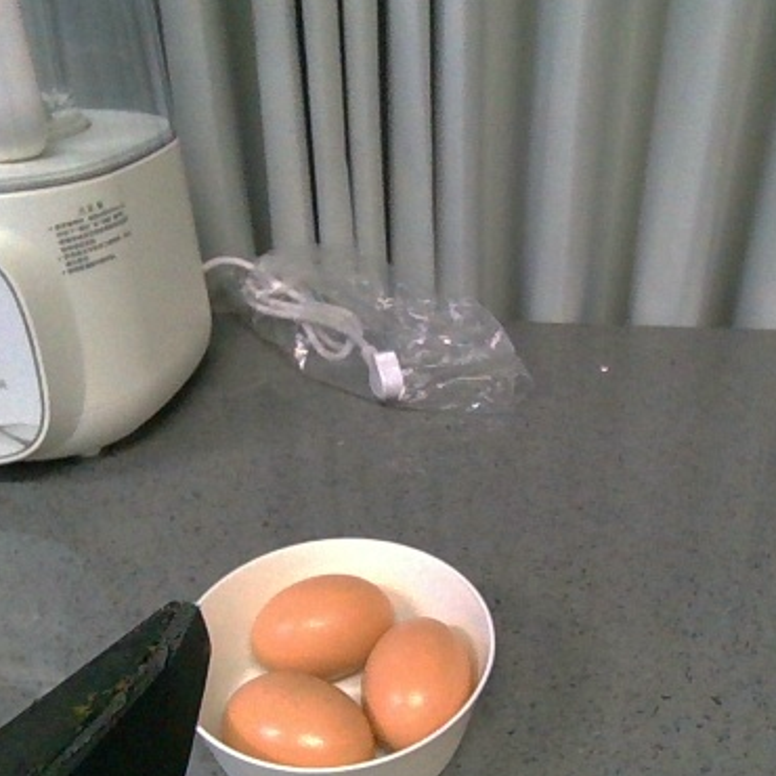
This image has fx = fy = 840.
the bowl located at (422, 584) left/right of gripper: left
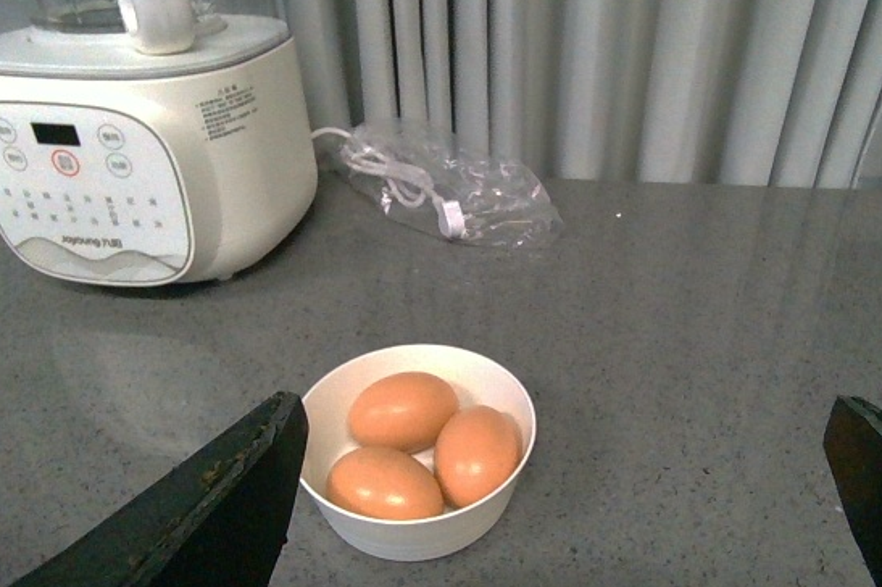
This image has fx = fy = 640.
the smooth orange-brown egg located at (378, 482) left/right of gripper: left
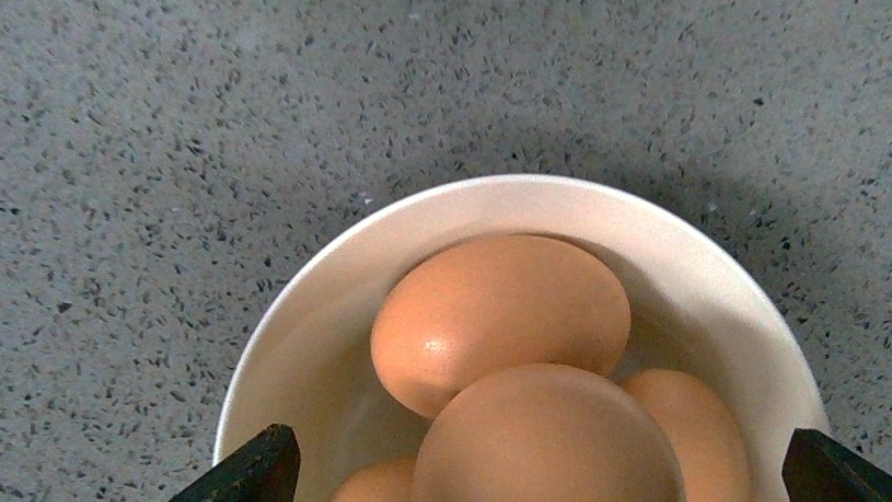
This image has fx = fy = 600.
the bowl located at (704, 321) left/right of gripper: right
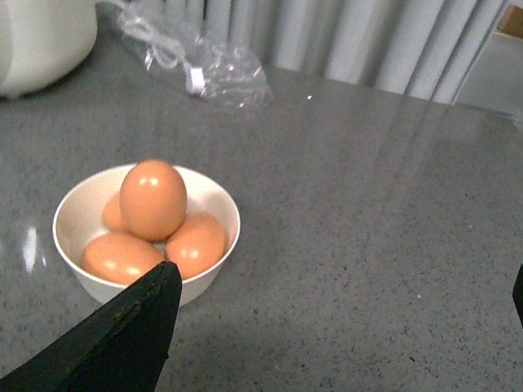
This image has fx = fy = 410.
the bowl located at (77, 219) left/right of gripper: left
